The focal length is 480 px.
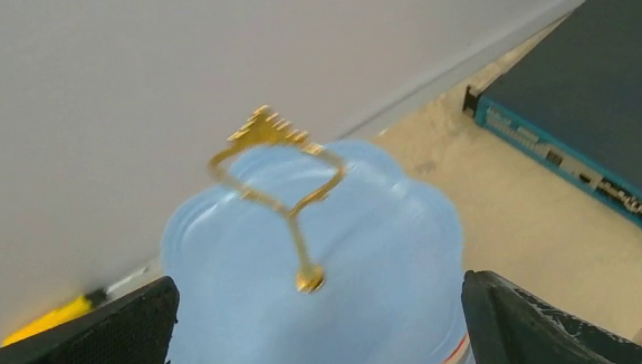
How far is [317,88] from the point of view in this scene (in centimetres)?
50.0

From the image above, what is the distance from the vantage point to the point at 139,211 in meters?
0.465

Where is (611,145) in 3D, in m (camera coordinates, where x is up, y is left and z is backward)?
(0.036, -0.284, -0.450)

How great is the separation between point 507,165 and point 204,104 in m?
0.314

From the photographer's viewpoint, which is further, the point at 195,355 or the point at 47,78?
the point at 47,78

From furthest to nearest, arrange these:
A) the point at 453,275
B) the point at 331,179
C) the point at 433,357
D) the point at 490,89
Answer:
the point at 490,89 → the point at 331,179 → the point at 453,275 → the point at 433,357

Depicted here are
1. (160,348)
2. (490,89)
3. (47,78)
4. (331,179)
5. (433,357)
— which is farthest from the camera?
(490,89)

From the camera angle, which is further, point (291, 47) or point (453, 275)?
point (291, 47)

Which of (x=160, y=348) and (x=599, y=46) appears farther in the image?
(x=599, y=46)

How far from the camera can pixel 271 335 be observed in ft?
0.735

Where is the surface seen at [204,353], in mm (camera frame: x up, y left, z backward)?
(-79, 53, -220)

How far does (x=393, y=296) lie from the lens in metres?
0.223

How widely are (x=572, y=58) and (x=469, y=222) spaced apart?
8.95 inches

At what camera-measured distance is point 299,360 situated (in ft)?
0.705

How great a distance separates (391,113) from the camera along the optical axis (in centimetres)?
56.8

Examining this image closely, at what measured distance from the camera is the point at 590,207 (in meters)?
0.464

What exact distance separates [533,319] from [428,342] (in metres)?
0.117

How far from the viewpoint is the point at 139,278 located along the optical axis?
0.492 m

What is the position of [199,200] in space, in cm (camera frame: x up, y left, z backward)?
(-1.0, 6.5, -26.3)

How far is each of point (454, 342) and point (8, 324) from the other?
438 millimetres

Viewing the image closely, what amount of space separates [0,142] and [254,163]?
0.205m

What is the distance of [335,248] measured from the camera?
0.802 ft

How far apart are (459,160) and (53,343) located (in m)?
0.472
